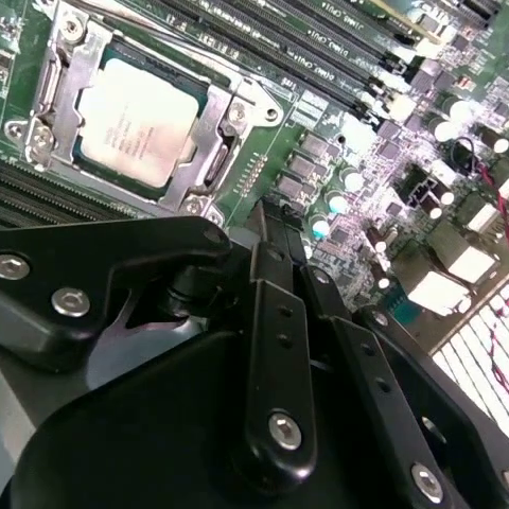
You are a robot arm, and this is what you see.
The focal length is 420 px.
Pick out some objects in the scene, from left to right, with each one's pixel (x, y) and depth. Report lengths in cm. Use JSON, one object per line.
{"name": "black RAM slot", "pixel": [282, 64], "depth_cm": 16.3}
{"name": "cylindrical capacitor", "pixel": [319, 226], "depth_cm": 19.3}
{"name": "black RAM slot", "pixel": [329, 46], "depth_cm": 15.9}
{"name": "cylindrical capacitor", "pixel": [335, 200], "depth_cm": 18.6}
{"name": "cylindrical capacitor", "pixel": [351, 179], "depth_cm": 18.2}
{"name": "cylindrical capacitor", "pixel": [373, 235], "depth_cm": 19.9}
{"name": "cylindrical capacitor", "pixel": [382, 281], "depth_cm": 20.5}
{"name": "cylindrical capacitor", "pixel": [429, 205], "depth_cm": 18.5}
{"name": "cylindrical capacitor", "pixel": [441, 193], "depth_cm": 18.2}
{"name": "cylindrical capacitor", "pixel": [443, 130], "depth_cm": 17.0}
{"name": "cylindrical capacitor", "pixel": [457, 109], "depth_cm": 16.6}

